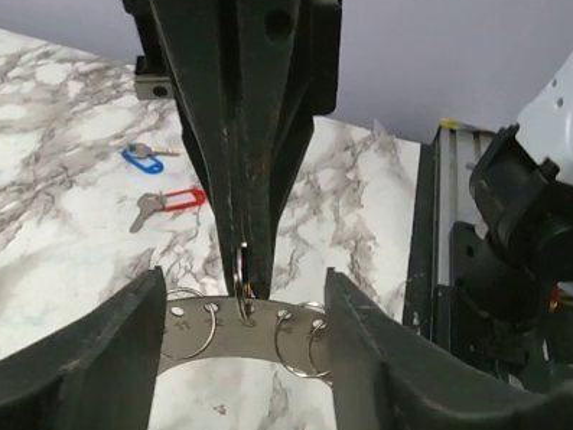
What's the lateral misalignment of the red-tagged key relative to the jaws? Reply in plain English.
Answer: Measured left/right from the fingertips, the red-tagged key sits 0.073 m to the left.
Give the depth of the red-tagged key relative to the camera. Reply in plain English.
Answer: The depth of the red-tagged key is 0.510 m.
